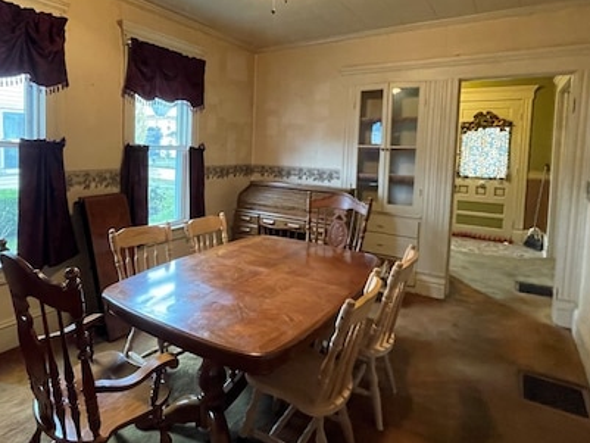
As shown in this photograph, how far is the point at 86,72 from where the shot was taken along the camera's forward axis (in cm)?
267

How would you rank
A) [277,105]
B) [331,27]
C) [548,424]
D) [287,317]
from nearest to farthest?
1. [287,317]
2. [548,424]
3. [331,27]
4. [277,105]

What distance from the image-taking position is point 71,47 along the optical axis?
2549 mm

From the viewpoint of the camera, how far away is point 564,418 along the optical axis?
249 cm

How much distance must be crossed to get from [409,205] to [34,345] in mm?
3574

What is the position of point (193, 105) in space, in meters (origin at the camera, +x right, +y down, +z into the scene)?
(-1.01, -1.15, 3.72)

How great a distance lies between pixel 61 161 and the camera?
2567mm

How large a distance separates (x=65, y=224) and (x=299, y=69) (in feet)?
9.81

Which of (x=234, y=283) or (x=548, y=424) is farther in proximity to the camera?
(x=548, y=424)

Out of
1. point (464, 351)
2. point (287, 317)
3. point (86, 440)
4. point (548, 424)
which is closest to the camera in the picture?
point (86, 440)

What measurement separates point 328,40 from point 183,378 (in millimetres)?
3521

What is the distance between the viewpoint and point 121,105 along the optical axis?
2.98m

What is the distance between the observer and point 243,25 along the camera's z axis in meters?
3.70

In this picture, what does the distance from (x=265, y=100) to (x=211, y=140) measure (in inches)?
37.9

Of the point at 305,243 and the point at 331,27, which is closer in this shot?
the point at 305,243

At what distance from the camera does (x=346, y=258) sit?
2499mm

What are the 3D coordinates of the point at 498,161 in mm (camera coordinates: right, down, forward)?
(3093, -996, 6741)

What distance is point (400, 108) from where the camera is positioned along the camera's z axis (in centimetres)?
414

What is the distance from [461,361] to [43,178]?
304 centimetres

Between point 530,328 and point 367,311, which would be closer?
point 367,311

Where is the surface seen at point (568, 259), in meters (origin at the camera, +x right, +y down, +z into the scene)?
(2.13, 0.27, 3.63)

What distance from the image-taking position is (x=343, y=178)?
4390 mm

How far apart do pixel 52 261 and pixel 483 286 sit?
162 inches
